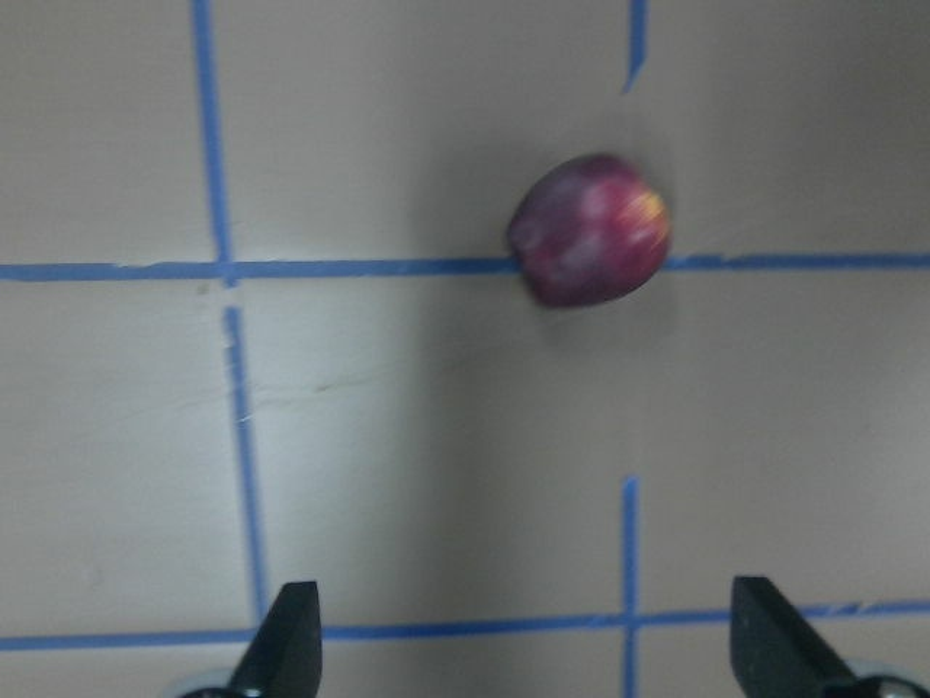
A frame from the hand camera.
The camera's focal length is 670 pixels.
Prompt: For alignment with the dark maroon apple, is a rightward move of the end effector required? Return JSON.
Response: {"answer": true}

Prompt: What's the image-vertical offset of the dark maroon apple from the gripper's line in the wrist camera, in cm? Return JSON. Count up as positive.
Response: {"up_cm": 9.8}

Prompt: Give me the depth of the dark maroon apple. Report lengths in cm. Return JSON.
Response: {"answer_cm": 37.2}

